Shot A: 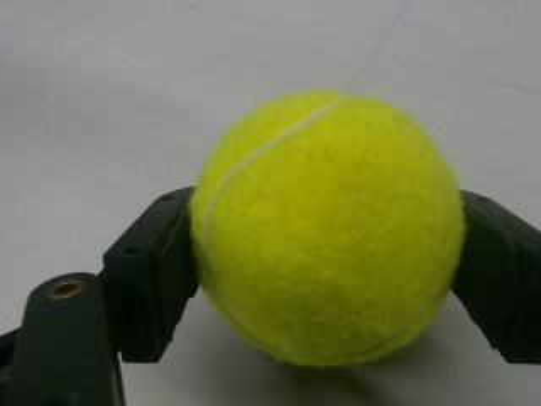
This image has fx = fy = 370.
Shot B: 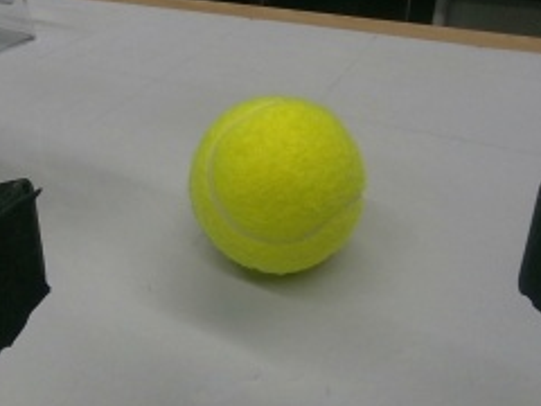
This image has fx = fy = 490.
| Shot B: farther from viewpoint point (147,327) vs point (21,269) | Point (147,327). |
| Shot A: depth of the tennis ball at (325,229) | 5.3 cm. |
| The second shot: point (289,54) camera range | 38.2 cm. |
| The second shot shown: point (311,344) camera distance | 17.4 cm. |
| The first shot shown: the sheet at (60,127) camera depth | 17.9 cm. |
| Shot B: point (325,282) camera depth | 19.6 cm. |
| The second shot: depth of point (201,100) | 32.0 cm. |
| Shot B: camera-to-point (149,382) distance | 16.1 cm. |
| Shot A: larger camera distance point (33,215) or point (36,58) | Point (36,58). |
